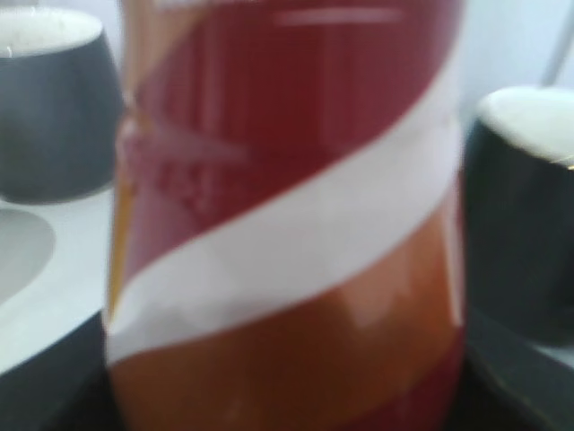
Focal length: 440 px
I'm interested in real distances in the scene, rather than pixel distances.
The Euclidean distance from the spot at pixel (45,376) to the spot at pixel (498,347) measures three inches.
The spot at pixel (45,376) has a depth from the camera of three inches.
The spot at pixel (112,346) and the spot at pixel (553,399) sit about three inches from each other.
